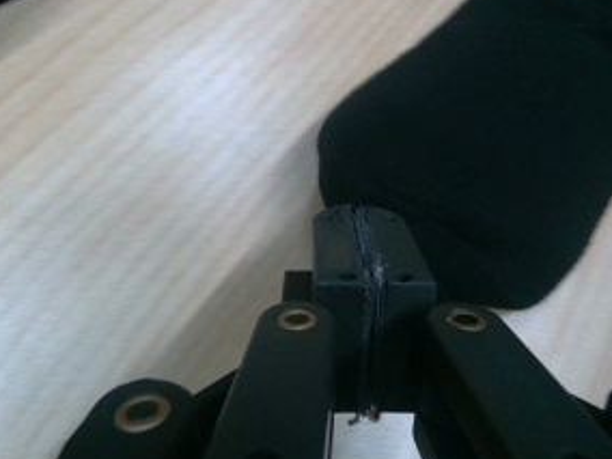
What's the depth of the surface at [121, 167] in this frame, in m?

0.124 m

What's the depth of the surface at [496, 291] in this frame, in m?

0.127 m

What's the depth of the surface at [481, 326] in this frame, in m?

0.071 m

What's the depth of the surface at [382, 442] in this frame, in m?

0.109 m

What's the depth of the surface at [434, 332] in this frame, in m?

0.070 m

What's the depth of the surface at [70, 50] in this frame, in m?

0.135 m

